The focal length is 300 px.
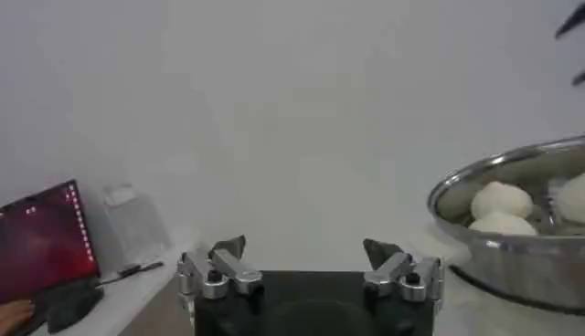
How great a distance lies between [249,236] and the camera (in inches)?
30.27

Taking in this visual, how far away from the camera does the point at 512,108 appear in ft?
2.053

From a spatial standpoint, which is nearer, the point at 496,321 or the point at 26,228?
the point at 496,321

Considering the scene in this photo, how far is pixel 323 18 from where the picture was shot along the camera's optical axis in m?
0.636

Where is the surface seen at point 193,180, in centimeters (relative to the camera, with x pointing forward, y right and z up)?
(75.5, -24.4, -3.0)

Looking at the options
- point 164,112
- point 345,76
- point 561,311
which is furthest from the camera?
point 164,112

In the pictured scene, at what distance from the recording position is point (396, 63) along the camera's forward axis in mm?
638

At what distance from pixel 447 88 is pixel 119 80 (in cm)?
75.4

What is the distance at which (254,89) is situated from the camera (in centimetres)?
68.9

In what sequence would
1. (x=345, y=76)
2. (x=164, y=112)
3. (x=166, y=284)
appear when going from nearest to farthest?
(x=166, y=284), (x=345, y=76), (x=164, y=112)

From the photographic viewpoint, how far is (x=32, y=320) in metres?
0.615

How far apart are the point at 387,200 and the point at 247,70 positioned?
440mm

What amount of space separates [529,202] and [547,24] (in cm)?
40.2

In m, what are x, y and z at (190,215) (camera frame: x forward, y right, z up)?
(0.776, -0.258, -0.123)

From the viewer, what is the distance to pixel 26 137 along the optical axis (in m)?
0.787

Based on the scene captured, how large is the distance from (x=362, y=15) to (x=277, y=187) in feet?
1.382

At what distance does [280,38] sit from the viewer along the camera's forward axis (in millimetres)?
657

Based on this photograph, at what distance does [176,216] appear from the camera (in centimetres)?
78.2

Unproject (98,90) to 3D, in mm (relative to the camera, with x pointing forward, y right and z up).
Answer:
(737, -473, 191)

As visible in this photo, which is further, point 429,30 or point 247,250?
point 247,250

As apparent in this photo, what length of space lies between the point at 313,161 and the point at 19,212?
0.794 m

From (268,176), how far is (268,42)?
0.305 meters

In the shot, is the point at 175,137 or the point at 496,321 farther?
the point at 175,137
